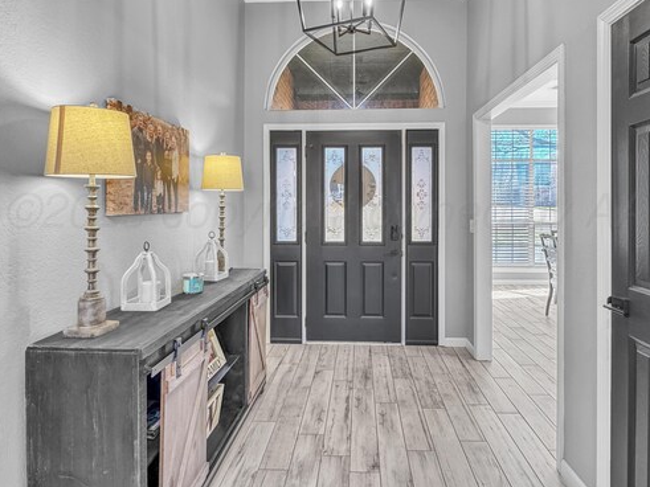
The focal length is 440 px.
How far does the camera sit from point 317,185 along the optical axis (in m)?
4.38

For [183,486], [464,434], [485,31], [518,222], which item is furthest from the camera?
[518,222]

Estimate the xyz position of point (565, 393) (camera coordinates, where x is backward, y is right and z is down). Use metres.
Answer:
(-2.29, 1.26, 0.78)

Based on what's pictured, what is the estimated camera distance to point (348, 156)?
4.32m

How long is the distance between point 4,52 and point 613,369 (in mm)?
2596

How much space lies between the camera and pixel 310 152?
14.3ft

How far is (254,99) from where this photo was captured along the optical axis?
4315 mm

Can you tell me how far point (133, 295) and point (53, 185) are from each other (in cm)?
78

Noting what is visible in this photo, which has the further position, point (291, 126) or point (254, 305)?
point (291, 126)

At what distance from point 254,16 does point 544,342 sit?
443cm

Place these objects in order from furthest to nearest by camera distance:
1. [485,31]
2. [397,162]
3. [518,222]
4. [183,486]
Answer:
[518,222] > [397,162] > [485,31] > [183,486]

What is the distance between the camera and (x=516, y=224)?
739 cm

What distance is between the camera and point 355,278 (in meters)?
4.44

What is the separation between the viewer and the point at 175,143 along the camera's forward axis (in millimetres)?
2691

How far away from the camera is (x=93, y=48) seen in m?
1.92

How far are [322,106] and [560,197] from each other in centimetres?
266

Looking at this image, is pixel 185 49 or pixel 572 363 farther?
pixel 185 49

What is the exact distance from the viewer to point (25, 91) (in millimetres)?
1542

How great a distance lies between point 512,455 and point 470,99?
2.97 meters

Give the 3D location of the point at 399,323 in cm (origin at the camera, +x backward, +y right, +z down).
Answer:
(-443, 75, 79)

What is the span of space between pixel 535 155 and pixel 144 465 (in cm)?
736

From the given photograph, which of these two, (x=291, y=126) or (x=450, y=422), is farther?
(x=291, y=126)

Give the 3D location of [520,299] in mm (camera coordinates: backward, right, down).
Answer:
(-6471, 2920, 825)
